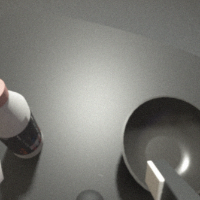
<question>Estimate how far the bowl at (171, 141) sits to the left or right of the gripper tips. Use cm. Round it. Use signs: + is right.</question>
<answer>14</answer>
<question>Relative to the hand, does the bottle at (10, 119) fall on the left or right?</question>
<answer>left</answer>
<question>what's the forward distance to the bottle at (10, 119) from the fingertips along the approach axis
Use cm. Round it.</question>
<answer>8</answer>
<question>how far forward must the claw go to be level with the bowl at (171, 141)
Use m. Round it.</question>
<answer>0.16</answer>
